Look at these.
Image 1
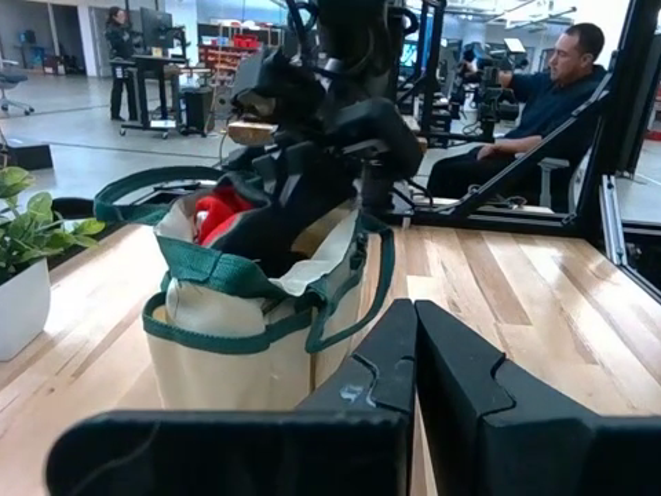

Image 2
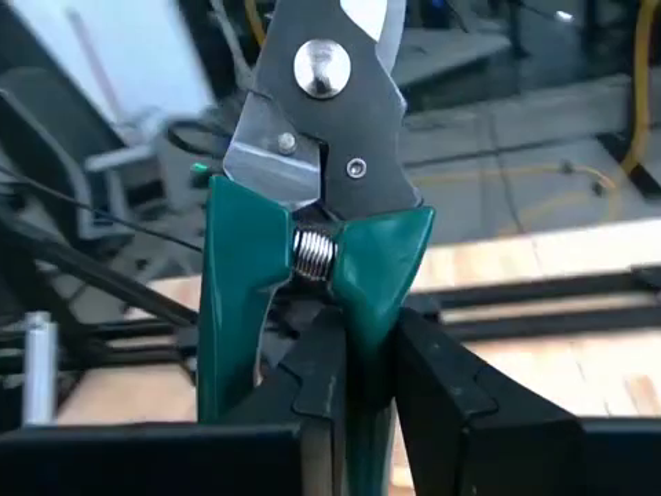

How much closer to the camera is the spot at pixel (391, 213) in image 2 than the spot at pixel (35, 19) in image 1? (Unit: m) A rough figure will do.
4.4 metres
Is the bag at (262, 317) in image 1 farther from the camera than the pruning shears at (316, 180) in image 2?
yes
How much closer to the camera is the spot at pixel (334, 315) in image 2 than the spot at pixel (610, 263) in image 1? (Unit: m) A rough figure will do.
0.5 metres
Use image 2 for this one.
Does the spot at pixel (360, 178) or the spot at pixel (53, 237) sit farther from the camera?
the spot at pixel (53, 237)
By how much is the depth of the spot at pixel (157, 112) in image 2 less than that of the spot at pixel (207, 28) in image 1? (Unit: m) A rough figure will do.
0.7 metres
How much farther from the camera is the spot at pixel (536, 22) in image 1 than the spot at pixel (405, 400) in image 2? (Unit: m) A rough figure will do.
2.7 metres
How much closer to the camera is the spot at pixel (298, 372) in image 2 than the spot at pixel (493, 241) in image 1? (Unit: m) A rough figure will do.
0.6 metres
